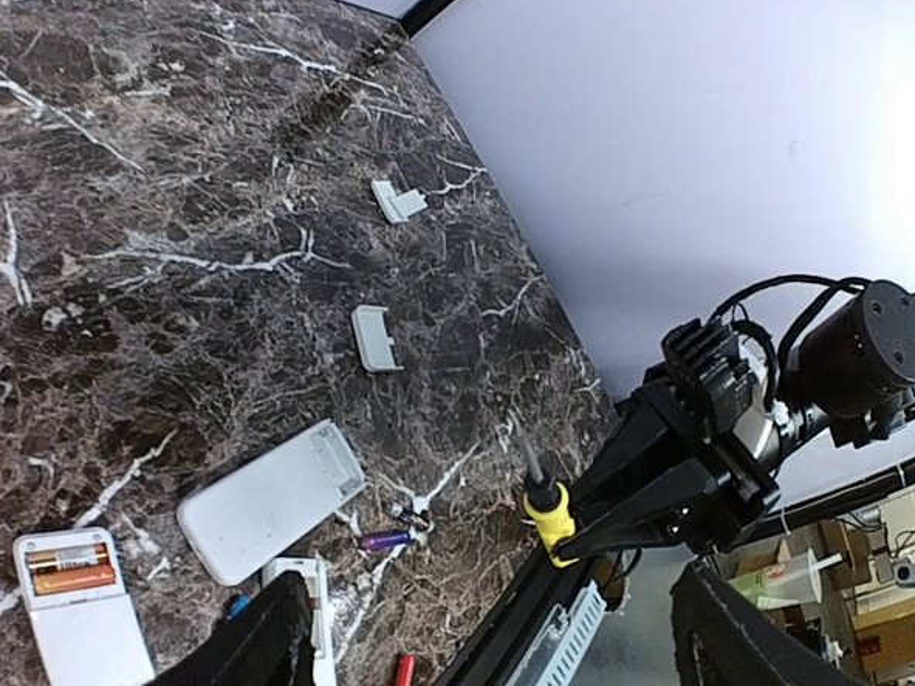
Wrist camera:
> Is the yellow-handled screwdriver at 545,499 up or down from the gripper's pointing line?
down
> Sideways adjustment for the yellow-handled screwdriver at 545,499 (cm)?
2.4 right
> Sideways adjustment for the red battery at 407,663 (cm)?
5.3 left
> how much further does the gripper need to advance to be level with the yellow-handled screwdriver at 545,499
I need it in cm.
10.7
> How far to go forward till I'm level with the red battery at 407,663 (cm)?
12.1
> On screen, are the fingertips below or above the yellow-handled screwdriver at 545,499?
below
